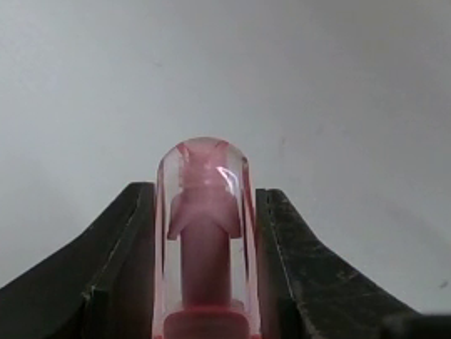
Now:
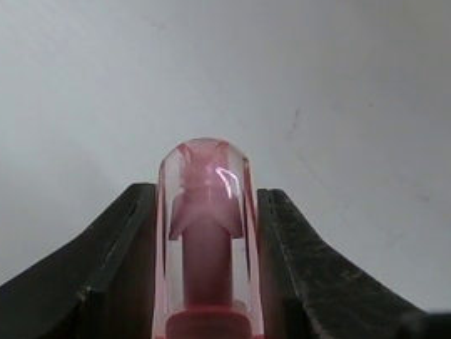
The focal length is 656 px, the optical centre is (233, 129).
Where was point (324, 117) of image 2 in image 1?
[306, 144]
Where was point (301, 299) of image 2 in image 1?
on the gripper
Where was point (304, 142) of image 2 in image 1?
[289, 167]
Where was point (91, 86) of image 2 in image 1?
[97, 119]
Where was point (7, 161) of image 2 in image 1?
[23, 188]
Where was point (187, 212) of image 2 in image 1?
moved
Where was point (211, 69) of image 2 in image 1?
[204, 102]
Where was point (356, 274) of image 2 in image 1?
on the gripper
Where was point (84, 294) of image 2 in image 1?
on the gripper
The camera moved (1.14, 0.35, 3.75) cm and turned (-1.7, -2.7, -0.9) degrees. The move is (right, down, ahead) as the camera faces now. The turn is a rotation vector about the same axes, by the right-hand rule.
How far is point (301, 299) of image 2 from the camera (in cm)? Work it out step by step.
Same point in image 1: it moves with the camera, so can't triangulate
Depth by eye ≈ 8.2 cm
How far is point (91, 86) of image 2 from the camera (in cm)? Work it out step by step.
Same point in image 1: (97, 119)
Lens distortion: small
Corrected for the turn = (97, 119) rotated by (1.7, 2.7, 0.9) degrees = (129, 98)
Disparity in x = 129 − 91 = 38 px
Pixels from centre = 129 − 233 = -104 px
Depth = (focal length × move right − pixels from centre × move ahead) ÷ disparity = (656 × 1.14 − (-104) × 3.75) ÷ 38 = (747.84 − (-390)) ÷ 38 = 1137.84 ÷ 38 = 29.9 cm
